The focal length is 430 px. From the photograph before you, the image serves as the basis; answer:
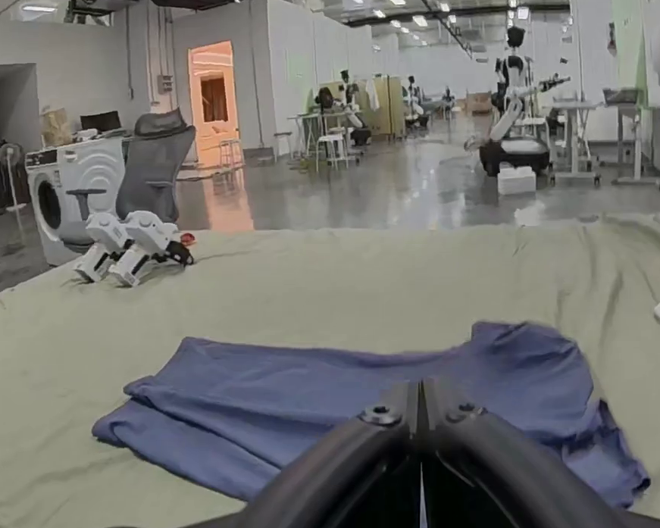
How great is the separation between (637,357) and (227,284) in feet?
2.780

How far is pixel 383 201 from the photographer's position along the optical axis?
3725mm

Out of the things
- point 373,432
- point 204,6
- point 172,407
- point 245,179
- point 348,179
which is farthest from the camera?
point 204,6

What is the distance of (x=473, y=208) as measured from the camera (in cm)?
315.2

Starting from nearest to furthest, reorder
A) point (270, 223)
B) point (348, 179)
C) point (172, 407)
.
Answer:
point (172, 407) < point (270, 223) < point (348, 179)

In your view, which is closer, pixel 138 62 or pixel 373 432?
pixel 373 432

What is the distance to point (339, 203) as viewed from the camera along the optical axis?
12.970ft

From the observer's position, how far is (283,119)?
23.213ft

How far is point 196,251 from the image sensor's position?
1.297 m

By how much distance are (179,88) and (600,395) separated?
27.641 feet

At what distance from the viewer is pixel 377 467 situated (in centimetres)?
8.0

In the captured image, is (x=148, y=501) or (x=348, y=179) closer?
(x=148, y=501)

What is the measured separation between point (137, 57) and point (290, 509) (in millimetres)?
8647

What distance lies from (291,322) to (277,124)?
6743mm

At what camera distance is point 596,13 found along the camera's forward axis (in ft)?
13.860

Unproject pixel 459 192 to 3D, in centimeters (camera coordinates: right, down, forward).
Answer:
(113.7, -62.2, 363.7)

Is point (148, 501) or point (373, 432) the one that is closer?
point (373, 432)

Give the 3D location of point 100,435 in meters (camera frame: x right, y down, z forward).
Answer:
(-0.323, 0.240, 0.528)

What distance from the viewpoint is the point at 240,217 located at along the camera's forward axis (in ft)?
12.796

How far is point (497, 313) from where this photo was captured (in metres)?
0.698

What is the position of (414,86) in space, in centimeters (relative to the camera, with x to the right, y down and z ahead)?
(135.4, -295.1, 665.6)

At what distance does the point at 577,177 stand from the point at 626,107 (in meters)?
0.841

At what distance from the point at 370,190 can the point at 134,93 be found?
559.9 cm
